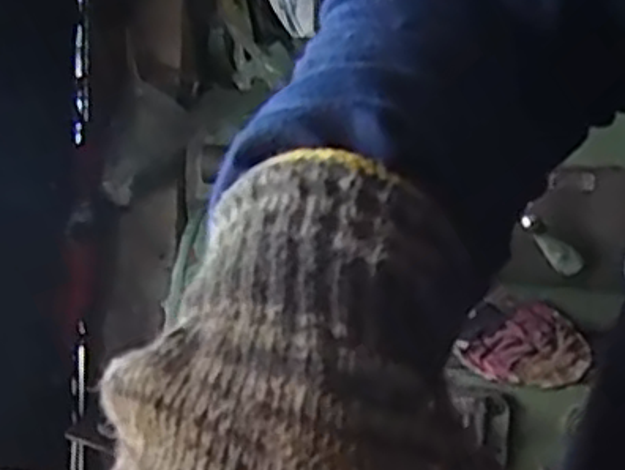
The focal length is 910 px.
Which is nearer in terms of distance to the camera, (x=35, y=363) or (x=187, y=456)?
(x=187, y=456)

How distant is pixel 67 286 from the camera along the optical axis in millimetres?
2076

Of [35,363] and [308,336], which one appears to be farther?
[35,363]

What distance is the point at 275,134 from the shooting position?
226 millimetres

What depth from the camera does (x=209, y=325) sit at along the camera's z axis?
0.656ft

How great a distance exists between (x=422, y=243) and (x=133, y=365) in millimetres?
70

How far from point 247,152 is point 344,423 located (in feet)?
0.28

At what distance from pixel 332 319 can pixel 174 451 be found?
42mm

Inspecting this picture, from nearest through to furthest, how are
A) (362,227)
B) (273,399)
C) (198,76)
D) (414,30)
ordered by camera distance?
(273,399) → (362,227) → (414,30) → (198,76)

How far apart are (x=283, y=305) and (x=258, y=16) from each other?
215.0 cm

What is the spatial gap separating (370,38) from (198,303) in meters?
0.11

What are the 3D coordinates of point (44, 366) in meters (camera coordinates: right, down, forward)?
(-0.634, 0.312, 2.116)

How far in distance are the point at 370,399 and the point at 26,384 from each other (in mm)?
2041

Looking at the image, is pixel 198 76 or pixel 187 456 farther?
pixel 198 76

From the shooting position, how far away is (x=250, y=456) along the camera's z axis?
175mm

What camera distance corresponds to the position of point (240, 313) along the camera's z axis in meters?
0.20

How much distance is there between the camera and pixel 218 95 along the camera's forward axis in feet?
5.67

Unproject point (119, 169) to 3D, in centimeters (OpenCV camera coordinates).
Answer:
(-39.6, -13.4, 183.8)

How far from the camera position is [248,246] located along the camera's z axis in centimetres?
20.6

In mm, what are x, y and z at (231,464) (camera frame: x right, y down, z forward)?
(-16, 45, 176)

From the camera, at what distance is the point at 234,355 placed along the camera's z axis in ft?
0.62

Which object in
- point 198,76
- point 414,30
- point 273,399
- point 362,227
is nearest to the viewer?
point 273,399

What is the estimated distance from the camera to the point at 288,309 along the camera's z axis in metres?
0.19
